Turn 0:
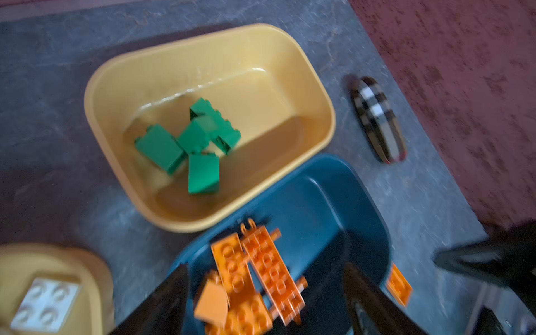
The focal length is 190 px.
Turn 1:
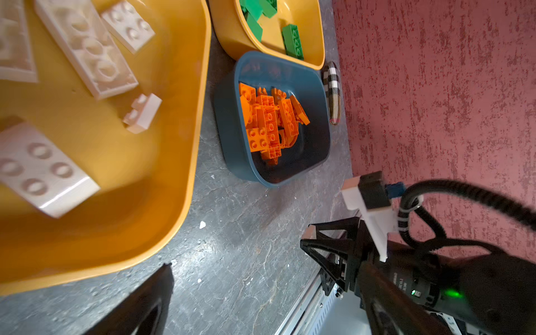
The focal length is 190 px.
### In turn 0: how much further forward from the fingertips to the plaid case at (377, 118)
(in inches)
approx. 10.3 in

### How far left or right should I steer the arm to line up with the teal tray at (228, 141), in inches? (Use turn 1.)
left by 1.9 in

